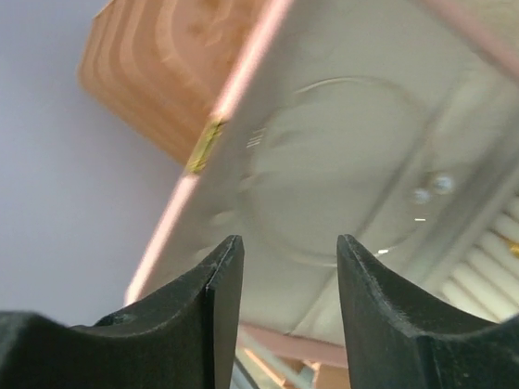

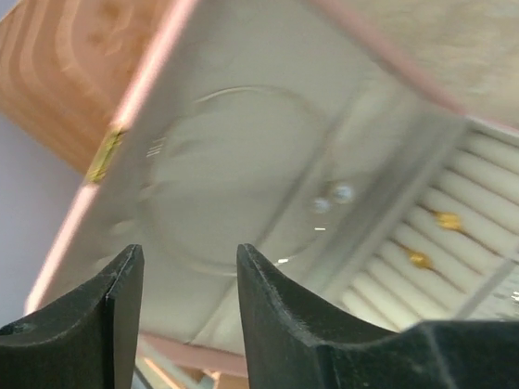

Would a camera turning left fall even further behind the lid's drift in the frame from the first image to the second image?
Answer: no
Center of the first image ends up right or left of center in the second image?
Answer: left
